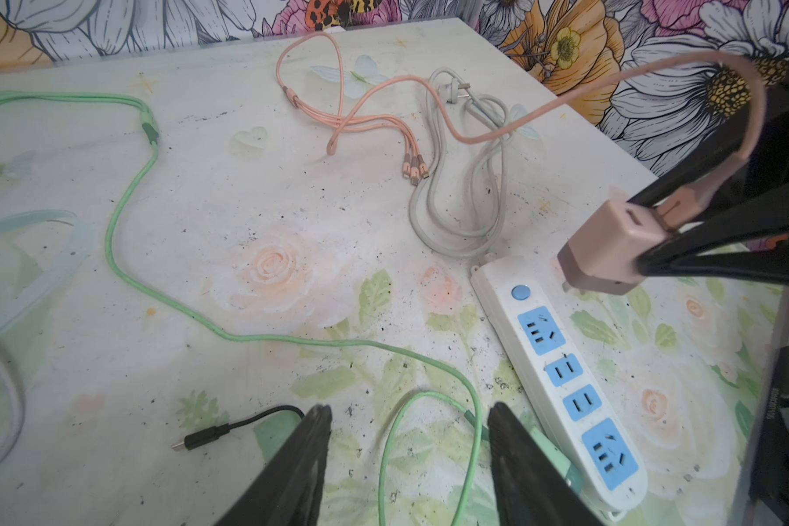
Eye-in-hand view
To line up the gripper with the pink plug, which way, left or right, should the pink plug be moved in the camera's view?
left
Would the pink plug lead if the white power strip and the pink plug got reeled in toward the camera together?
yes
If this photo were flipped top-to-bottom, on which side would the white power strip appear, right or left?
right
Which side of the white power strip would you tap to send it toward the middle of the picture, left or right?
right
